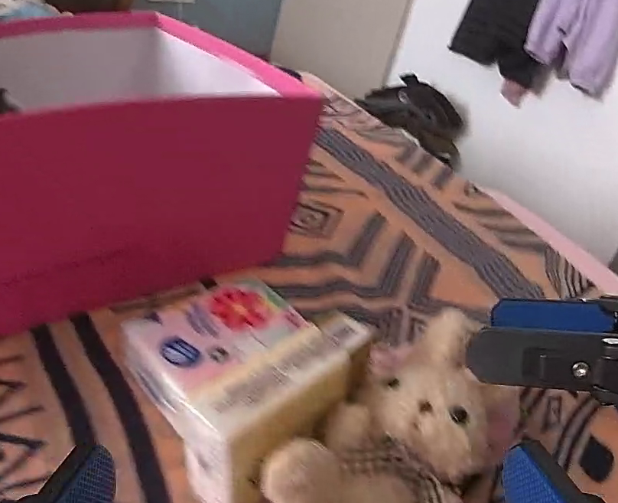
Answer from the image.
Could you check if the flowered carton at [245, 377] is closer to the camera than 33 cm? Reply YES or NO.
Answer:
YES
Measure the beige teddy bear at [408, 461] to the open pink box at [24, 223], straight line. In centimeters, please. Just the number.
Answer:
17.4
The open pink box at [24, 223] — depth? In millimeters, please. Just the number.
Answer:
167
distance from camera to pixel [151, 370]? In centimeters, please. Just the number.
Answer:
17.5
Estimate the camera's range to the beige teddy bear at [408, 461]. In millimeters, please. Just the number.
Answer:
148
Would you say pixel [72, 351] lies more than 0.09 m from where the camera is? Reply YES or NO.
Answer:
YES
